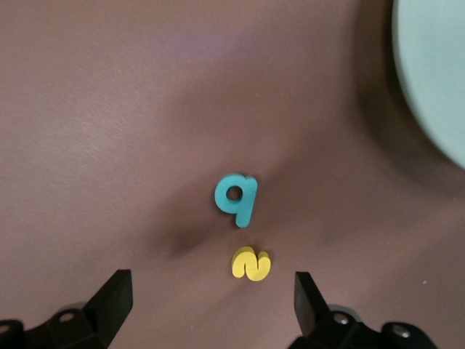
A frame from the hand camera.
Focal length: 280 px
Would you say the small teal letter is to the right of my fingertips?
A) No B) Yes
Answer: B
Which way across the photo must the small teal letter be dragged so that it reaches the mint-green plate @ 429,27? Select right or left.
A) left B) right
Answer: B
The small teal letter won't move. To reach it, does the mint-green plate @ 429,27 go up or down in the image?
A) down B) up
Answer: A
